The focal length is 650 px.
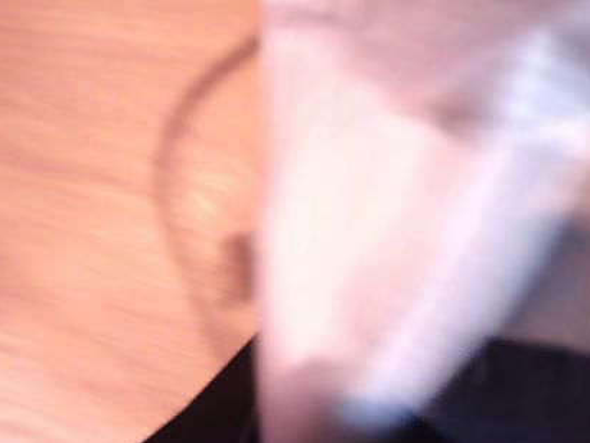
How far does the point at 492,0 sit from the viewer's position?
133 mm

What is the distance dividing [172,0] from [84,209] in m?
0.06

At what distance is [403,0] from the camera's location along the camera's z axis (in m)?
0.14

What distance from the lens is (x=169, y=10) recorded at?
15.1 centimetres

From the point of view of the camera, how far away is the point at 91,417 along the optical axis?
0.18 meters

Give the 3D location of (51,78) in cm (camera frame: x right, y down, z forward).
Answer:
(-6.0, -3.5, 16.0)

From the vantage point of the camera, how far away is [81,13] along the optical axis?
155mm

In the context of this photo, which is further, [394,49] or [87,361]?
[87,361]

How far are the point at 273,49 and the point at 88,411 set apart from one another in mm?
108

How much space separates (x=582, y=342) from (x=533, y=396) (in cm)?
1.6

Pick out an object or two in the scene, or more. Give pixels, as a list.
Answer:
- white shoe (390,150)

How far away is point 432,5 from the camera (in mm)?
137

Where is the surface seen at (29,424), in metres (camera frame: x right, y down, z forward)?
(-0.074, 0.057, 0.183)

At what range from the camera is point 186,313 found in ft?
0.55

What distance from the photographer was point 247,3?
14.7cm

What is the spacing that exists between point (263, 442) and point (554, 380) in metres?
0.08

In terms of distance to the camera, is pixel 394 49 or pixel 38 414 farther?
pixel 38 414

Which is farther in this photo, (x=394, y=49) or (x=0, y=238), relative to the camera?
(x=0, y=238)
